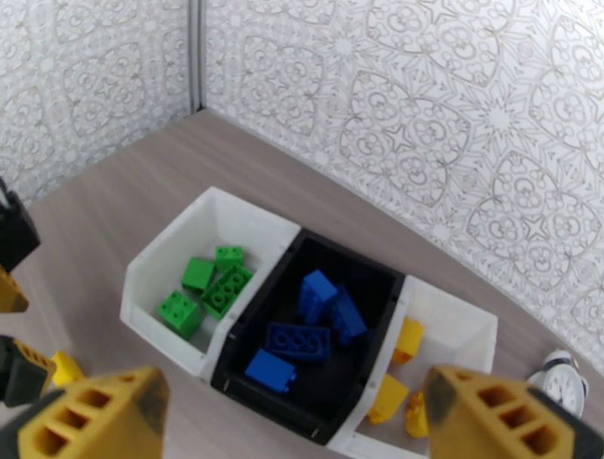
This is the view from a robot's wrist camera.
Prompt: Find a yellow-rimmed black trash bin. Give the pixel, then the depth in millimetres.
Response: yellow-rimmed black trash bin not visible

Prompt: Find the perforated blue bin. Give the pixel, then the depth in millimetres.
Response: not in the image

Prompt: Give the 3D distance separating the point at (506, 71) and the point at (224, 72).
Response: 535 millimetres

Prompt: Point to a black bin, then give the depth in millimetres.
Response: (260, 298), 273 millimetres

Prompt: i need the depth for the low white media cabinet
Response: no low white media cabinet in this image

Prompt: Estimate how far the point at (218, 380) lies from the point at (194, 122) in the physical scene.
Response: 531 millimetres

